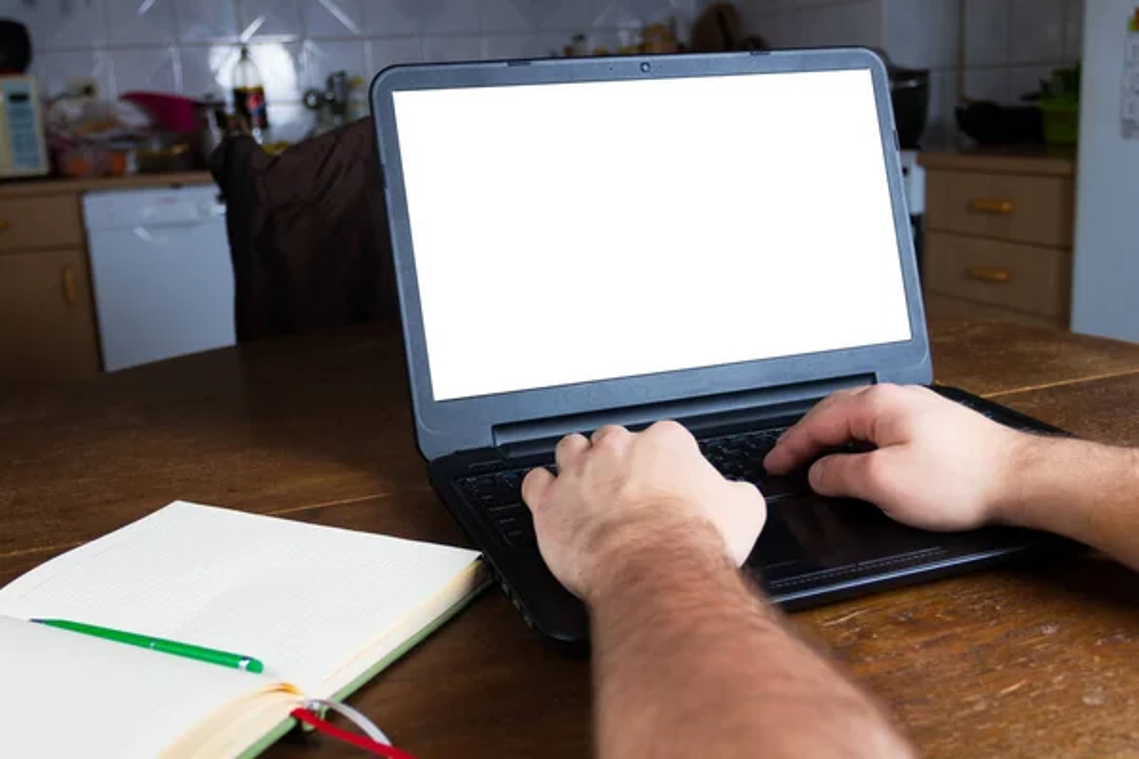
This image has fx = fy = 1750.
Seen from the camera, the bottle on counter at pixel 251,97 lies at a depth of three hundred eighty-five centimetres.
The depth of the laptop hinge is one hundred twenty-seven centimetres.
Taking depth into account, the laptop keyboard at pixel 712,448 and the green pen at pixel 160,646 are forty-two centimetres apart.
Of the green pen and the laptop keyboard at pixel 712,448, the camera is farther from the laptop keyboard.
From where the picture was taken, the surface at 496,234 is about one hundred twenty-three centimetres away.
Comparing how far the surface at 230,116 and the surface at 887,600 are from the camera, the farther is the surface at 230,116.
The distance separating the laptop hinge at pixel 674,408 and the bottle on counter at pixel 251,97 is roughly two hundred seventy-seven centimetres.
